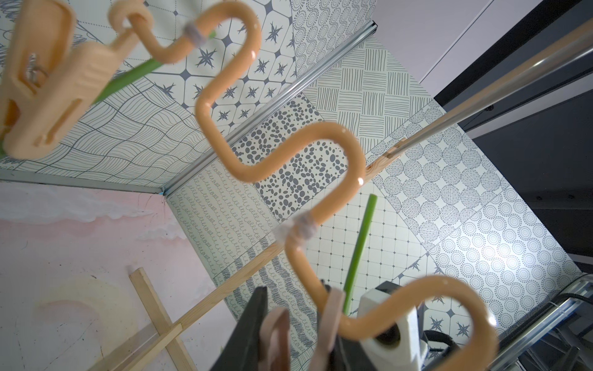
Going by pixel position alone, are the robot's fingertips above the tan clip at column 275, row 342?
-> Yes.
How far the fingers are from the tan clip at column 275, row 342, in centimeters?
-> 3 cm.
